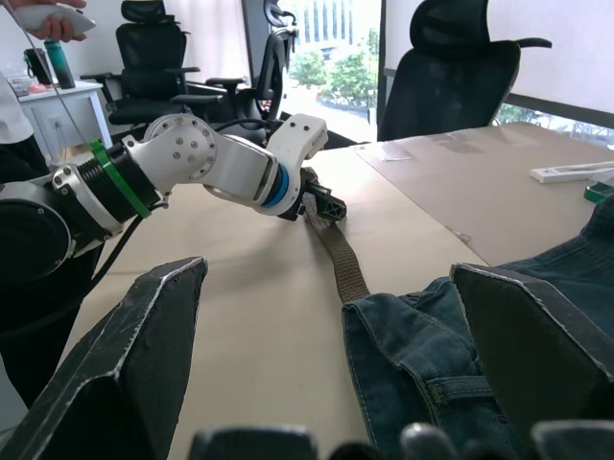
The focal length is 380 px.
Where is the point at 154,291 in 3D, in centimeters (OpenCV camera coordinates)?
(-3.0, 1.2, 7.3)

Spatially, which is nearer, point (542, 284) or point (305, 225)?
point (542, 284)

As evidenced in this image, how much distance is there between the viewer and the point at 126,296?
7.2 cm

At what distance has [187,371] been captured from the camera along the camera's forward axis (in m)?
0.083

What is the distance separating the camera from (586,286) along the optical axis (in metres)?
0.327

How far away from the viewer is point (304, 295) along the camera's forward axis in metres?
0.340

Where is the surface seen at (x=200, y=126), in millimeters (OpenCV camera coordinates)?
(-90, -84, 310)

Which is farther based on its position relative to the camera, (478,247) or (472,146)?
(472,146)

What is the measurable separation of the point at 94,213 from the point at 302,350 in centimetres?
18.9

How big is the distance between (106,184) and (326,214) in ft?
0.761

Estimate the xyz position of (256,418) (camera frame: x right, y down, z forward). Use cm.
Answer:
(-3.4, 12.0, 23.7)

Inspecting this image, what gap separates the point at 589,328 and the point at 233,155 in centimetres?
30.2

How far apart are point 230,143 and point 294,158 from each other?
0.085 metres

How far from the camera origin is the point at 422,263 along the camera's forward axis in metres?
0.378

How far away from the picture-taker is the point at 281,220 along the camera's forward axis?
463mm

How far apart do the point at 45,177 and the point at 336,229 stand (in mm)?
282

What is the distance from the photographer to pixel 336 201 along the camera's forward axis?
433 mm

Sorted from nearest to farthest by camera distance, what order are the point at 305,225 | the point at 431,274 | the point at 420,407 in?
the point at 420,407, the point at 431,274, the point at 305,225

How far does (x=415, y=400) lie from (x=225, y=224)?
0.298 metres

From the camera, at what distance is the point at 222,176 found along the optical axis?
0.332 m

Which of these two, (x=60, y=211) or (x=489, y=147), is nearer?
(x=60, y=211)

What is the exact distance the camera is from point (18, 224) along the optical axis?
24.9 cm

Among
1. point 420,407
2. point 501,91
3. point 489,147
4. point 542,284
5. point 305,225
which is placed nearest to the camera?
point 542,284
